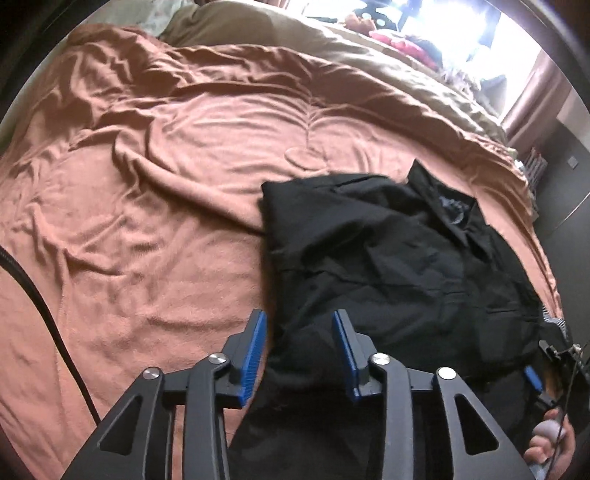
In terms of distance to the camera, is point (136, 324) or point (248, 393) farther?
point (136, 324)

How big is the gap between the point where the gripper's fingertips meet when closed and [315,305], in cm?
2.3

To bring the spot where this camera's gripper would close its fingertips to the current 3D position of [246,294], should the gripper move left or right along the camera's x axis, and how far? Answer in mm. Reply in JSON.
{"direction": "left", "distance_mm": 36}

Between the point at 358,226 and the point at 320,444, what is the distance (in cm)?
17.0

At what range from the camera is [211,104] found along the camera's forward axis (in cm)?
30.3

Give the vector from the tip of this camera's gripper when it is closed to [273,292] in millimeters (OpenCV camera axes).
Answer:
(-17, -6, 38)

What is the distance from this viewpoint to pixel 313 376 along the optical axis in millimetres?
120

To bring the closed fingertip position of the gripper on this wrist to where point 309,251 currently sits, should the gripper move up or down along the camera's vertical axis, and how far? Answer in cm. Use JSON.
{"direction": "up", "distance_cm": 3.7}

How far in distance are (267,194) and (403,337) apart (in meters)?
0.166

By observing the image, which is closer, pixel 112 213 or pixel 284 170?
pixel 112 213

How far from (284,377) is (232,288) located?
75 mm

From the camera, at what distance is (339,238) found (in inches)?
7.02

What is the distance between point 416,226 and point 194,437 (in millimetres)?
247

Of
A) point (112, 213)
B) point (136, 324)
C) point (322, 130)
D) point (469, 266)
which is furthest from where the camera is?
point (322, 130)

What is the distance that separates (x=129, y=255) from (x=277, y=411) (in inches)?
6.34

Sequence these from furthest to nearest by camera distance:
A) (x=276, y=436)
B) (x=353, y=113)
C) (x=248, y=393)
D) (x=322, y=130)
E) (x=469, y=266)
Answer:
(x=353, y=113) > (x=322, y=130) > (x=469, y=266) > (x=276, y=436) > (x=248, y=393)

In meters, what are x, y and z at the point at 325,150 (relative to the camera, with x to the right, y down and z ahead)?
(0.041, -0.147, 0.296)

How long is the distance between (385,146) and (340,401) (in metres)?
0.393

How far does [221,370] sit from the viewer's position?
0.234 feet

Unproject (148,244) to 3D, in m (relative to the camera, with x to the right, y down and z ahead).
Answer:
(-0.124, -0.008, 0.161)

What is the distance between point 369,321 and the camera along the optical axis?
150 millimetres

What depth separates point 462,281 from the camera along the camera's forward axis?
0.629 feet

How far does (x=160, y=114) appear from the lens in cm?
25.8

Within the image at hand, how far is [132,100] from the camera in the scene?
25.6 cm

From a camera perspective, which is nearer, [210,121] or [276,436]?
[276,436]

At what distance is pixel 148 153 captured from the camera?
0.698 feet

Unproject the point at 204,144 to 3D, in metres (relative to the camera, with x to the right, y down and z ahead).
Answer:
(-0.115, -0.139, 0.246)
